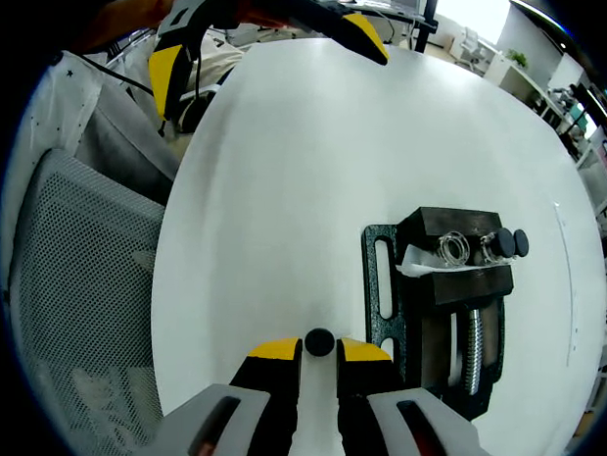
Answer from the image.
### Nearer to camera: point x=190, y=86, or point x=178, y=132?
point x=190, y=86

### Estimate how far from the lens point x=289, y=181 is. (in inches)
6.8

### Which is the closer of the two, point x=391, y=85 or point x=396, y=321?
point x=396, y=321

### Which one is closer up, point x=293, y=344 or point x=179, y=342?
point x=293, y=344

